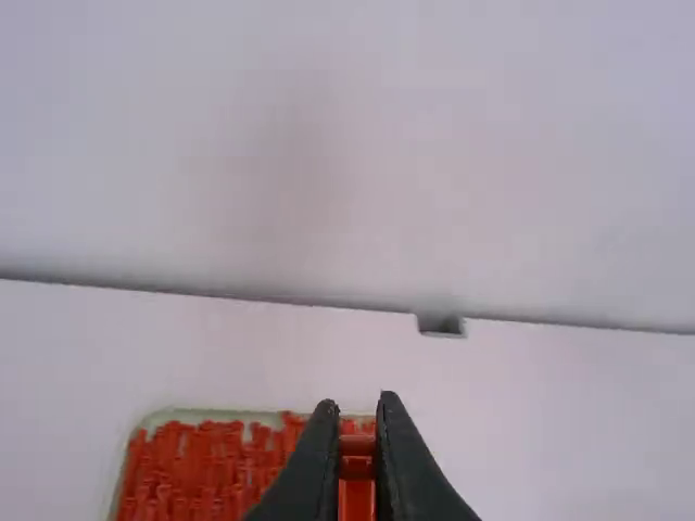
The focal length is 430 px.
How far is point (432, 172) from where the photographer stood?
1.280 ft

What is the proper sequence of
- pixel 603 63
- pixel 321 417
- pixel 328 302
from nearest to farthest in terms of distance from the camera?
pixel 321 417
pixel 603 63
pixel 328 302

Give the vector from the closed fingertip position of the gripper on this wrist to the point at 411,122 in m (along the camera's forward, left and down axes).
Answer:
(0.253, -0.044, -0.152)

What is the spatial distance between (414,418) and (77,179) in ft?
1.315

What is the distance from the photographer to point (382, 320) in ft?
1.721

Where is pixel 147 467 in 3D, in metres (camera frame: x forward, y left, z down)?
(0.356, 0.178, 0.172)

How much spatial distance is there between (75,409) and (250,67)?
0.334 metres

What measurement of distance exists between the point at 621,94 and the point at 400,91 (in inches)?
7.13

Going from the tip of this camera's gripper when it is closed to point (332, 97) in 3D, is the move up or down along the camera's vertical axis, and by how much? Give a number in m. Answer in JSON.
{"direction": "up", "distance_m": 0.164}

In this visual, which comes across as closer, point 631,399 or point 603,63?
point 603,63

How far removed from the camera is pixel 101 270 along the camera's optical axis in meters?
0.466

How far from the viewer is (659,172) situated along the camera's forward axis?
407 millimetres

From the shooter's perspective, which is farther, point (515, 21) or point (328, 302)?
point (328, 302)

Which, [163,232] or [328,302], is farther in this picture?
[328,302]

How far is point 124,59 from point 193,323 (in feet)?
0.874

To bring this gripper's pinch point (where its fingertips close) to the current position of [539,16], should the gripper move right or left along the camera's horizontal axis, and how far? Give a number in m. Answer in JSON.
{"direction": "right", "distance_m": 0.125}

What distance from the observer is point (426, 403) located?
0.470 m

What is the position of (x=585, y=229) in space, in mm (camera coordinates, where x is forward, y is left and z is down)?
(466, -253, -39)

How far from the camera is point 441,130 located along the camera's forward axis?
1.169ft

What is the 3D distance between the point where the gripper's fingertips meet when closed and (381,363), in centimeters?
40.2

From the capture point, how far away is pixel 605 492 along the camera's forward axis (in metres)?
0.457

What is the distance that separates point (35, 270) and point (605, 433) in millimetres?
679

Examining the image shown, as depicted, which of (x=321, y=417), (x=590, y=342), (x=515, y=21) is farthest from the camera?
(x=590, y=342)

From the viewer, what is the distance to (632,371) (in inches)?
22.56

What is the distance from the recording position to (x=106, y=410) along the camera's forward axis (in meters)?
0.385

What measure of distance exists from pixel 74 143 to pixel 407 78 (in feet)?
0.897

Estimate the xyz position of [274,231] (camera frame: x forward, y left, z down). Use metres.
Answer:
(0.439, 0.085, -0.034)
